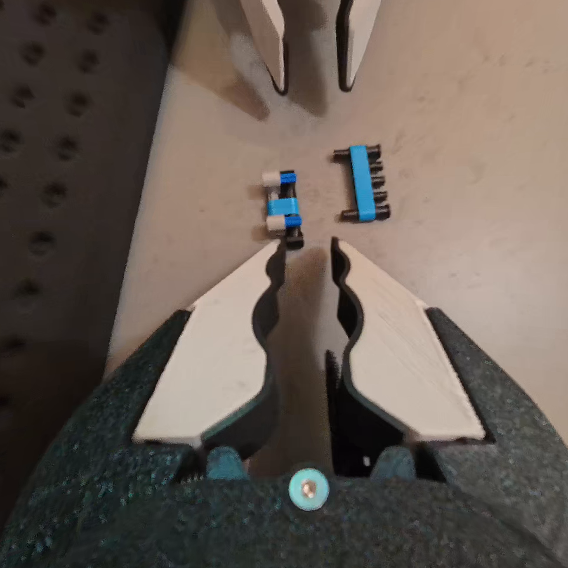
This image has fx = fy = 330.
At what distance from the camera does the small blue-grey pin assembly located at 282,208 appear? Give it in millimetres. Roughly is fine.
=> About 158 mm
Tell me which of the point at 47,385 and the point at 171,196 is more distant from the lens.
=> The point at 171,196
Say which is nearer to the lens: the point at 328,524 or the point at 71,146.
=> The point at 328,524
